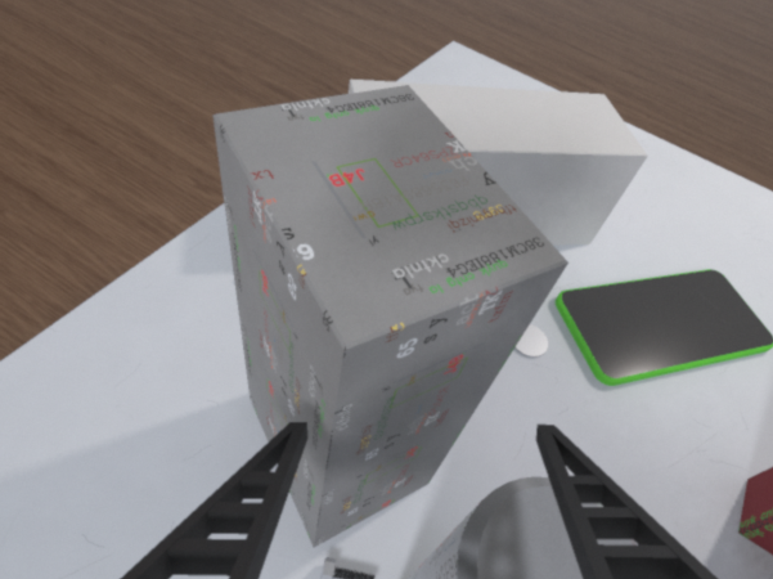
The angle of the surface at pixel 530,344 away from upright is 90 deg.
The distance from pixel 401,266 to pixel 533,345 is 9.2 inches.
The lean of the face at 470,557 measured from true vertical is 45 deg.
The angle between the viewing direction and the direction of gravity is 39 deg.
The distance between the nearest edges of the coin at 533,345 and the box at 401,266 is 3.8 inches.
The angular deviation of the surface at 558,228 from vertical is 0 deg.
